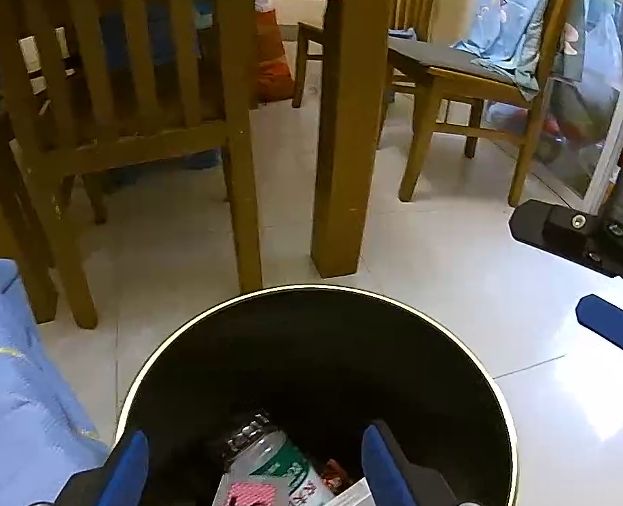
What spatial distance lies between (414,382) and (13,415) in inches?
10.91

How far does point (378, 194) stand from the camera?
4.202 feet

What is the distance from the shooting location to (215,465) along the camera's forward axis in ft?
0.974

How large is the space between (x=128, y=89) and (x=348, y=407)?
1.835 feet

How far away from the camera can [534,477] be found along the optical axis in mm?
605

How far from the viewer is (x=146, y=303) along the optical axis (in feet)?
2.834

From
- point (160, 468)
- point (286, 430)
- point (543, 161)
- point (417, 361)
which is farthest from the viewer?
point (543, 161)

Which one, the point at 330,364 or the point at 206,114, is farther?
the point at 206,114

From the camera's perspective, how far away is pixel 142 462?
0.311ft

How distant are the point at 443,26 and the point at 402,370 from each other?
1955mm

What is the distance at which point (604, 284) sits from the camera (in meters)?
1.074

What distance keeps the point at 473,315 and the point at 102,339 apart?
824mm

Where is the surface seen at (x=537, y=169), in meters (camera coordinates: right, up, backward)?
(0.977, 0.395, -1.593)

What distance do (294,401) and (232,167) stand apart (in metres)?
0.460

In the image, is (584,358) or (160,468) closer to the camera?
(160,468)

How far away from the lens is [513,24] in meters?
1.105

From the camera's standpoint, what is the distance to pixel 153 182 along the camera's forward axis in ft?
4.200

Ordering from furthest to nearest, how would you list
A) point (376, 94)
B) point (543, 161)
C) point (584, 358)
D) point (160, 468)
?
1. point (543, 161)
2. point (584, 358)
3. point (376, 94)
4. point (160, 468)

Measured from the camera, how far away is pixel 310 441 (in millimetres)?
349

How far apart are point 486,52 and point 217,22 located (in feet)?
3.702

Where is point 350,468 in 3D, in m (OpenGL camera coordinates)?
(0.042, -0.204, -0.362)

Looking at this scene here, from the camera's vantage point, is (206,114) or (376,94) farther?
(376,94)

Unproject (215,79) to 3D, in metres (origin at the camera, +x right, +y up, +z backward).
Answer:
(-0.142, 0.283, -0.617)
